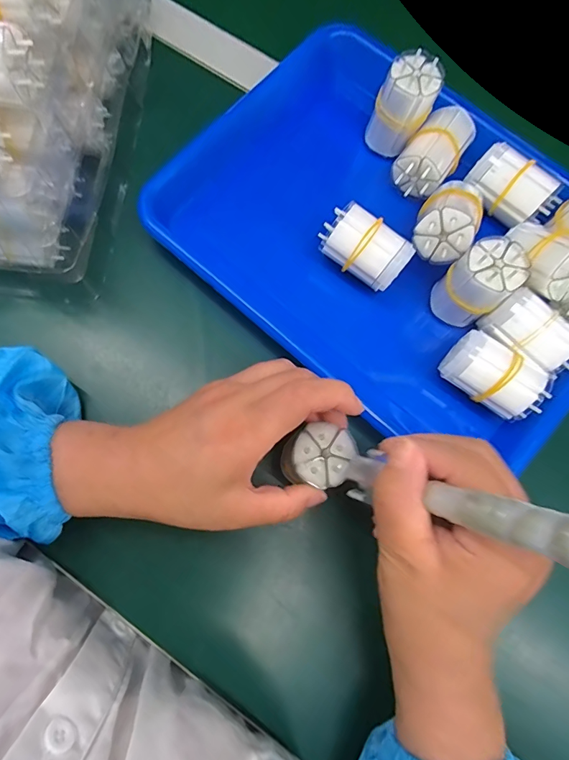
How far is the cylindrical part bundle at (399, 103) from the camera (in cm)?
31.8
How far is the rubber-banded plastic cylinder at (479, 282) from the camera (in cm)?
29.1
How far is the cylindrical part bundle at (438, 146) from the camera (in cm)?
32.1
